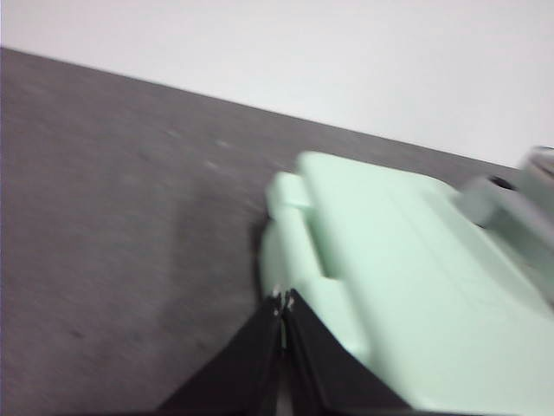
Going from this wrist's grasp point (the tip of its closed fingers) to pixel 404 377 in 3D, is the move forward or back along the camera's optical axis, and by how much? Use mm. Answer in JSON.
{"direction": "forward", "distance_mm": 50}

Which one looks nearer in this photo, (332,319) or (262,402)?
(262,402)

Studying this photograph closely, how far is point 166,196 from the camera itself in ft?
1.245

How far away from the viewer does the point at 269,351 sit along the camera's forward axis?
8.9 cm

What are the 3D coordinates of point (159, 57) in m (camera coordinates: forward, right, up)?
(0.633, -0.199, 0.242)

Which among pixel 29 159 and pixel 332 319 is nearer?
pixel 332 319

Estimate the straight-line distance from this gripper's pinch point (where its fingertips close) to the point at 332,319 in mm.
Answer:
82

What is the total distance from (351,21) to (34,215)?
1.830ft

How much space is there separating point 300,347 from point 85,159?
1.221 feet

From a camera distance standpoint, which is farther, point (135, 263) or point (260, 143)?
point (260, 143)

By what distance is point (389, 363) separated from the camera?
0.586 ft

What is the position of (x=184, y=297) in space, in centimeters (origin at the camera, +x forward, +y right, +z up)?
(28.2, -7.1, -6.4)

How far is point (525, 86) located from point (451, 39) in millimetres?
208

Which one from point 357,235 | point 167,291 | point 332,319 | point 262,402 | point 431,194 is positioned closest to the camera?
point 262,402

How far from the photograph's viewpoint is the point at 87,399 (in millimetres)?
206

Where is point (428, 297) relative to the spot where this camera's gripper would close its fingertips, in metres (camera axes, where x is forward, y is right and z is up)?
(0.096, 0.079, -0.020)

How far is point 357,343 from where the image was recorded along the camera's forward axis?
7.40 inches

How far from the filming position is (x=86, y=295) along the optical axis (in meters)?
0.258

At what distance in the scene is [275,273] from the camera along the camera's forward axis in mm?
267

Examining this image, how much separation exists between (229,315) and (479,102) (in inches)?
28.23

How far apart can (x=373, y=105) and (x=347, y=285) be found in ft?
1.953

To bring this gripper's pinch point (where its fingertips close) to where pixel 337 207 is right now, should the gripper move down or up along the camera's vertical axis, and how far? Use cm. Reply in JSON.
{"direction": "up", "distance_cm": 3.0}

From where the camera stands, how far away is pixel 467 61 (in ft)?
2.382

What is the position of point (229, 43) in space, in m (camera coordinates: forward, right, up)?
(0.639, -0.087, 0.267)

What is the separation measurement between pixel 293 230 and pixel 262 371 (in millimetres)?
187

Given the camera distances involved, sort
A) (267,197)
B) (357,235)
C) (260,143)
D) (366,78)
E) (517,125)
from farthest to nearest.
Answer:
(517,125), (366,78), (260,143), (267,197), (357,235)

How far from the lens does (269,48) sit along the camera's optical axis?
2.149 feet
